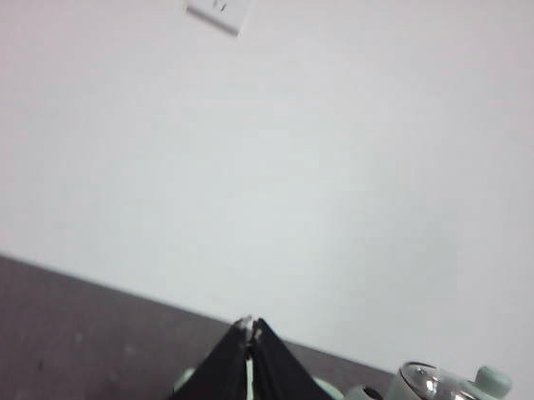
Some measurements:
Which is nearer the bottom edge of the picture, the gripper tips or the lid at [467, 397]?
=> the lid at [467, 397]
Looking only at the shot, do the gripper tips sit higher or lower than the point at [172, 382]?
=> higher
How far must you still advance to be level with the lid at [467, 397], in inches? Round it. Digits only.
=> 9
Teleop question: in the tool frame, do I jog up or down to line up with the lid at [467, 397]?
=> down
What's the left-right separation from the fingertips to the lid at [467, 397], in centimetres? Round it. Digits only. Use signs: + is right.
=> +21
